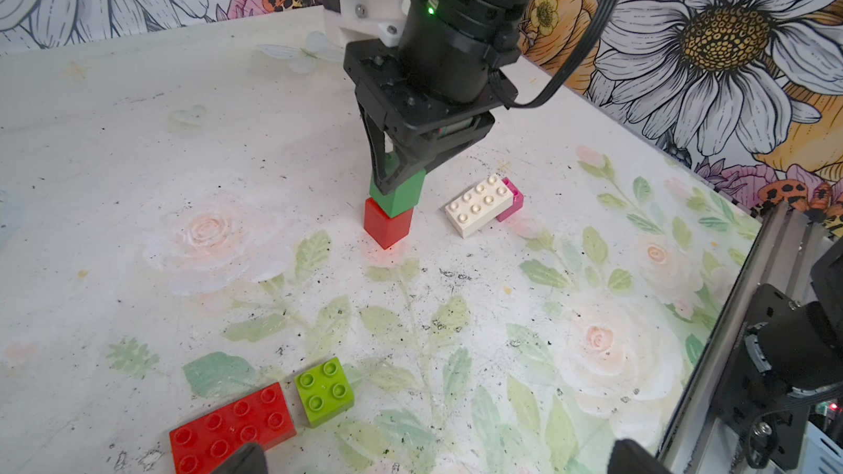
Operator: In this frame rotated by 180 degrees, is the long red brick at column 230, row 430 to the left or right of the red cube at column 385, row 225?
Robot: right
Operator: Scanning sideways across the image, starting from which edge, left or right, would the long red brick at column 230, row 430 turn up sooner?
Robot: left
